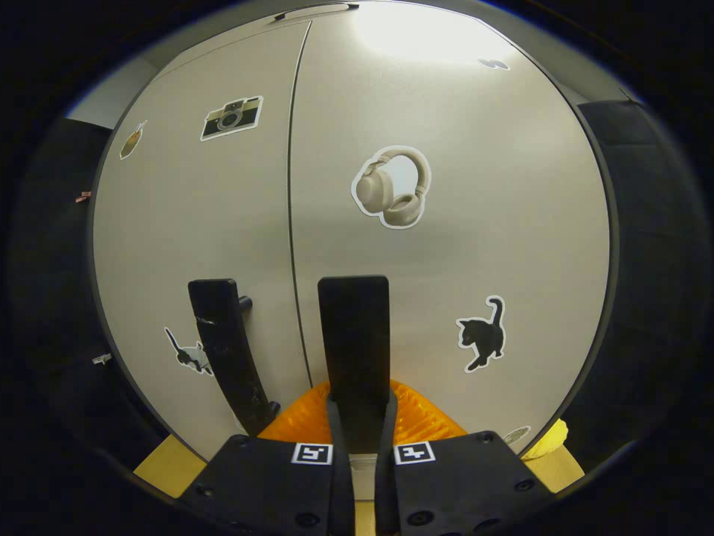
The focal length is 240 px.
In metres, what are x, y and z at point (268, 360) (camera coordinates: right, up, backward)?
(-0.062, -0.073, -0.147)

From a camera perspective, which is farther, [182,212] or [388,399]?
[182,212]

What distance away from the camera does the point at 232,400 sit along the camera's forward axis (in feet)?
0.38

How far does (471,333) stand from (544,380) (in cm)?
11.4

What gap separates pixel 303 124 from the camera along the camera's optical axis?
0.12m

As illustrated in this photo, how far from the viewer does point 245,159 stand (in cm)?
12.8

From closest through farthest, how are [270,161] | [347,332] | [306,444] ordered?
1. [306,444]
2. [347,332]
3. [270,161]

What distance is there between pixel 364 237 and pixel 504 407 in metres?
0.20

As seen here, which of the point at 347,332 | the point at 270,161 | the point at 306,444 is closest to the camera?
the point at 306,444

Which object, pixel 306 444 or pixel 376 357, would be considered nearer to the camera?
pixel 306 444

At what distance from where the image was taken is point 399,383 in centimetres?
13.1

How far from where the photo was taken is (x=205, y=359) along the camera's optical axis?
152 mm

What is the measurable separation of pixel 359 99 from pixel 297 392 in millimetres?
235

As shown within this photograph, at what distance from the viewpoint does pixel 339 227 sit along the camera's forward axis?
0.13 meters

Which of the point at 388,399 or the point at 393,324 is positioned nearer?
the point at 388,399

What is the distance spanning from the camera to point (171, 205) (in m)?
0.13

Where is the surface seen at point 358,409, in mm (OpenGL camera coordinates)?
(1, -87, -109)

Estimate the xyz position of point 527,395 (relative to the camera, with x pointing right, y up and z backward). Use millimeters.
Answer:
(155, -130, -144)

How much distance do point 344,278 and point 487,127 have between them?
14.6 centimetres

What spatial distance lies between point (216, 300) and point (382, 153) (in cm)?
12.8

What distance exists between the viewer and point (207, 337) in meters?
0.11

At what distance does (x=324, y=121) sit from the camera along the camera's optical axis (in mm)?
122

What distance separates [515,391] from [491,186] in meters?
0.18
